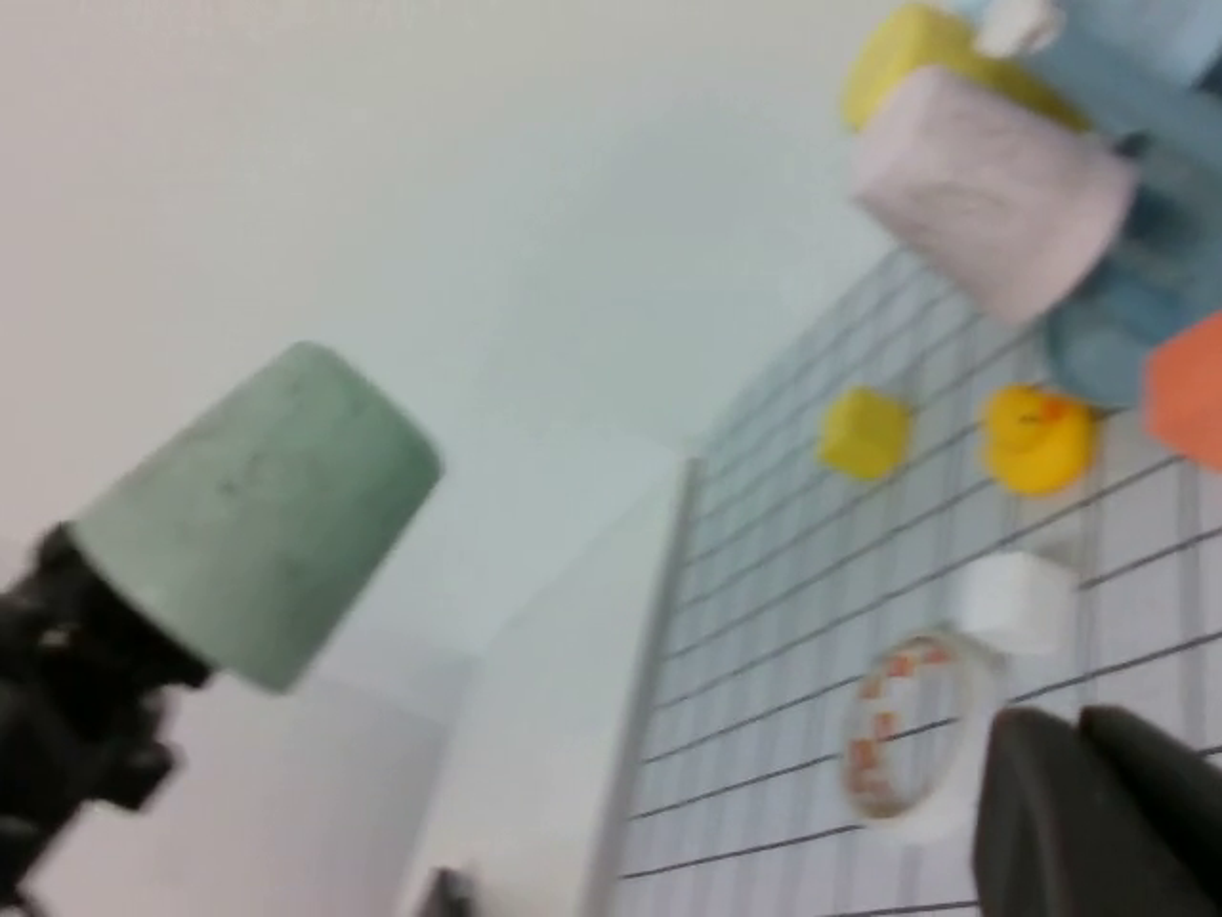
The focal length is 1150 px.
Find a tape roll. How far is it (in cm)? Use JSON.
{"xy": [940, 677], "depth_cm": 49.3}
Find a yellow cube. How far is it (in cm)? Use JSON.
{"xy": [863, 444], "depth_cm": 61.7}
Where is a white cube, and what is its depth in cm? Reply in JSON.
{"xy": [1016, 597], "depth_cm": 43.9}
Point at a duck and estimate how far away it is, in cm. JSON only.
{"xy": [1037, 430], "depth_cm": 46.4}
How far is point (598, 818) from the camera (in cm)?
82.0
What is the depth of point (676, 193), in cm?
77.7
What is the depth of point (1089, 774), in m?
0.097
